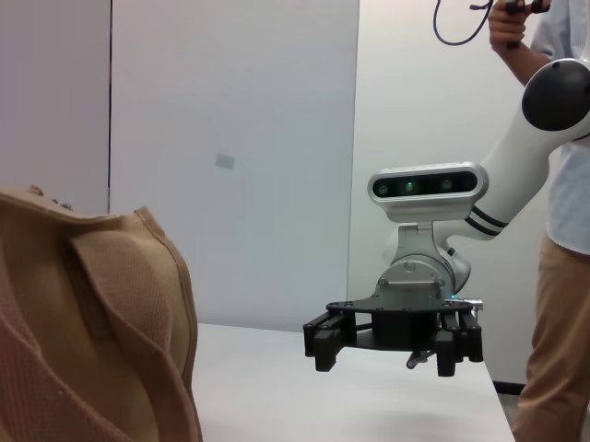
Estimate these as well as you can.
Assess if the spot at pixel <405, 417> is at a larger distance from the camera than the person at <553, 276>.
no
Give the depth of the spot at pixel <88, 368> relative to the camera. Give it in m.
approximately 0.283 m
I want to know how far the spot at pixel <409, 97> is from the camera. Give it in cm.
approximately 241.8 cm
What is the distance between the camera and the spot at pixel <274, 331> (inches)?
approximately 33.3 in
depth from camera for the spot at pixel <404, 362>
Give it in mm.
approximately 709 mm
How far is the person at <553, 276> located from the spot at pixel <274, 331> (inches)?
approximately 27.6 in
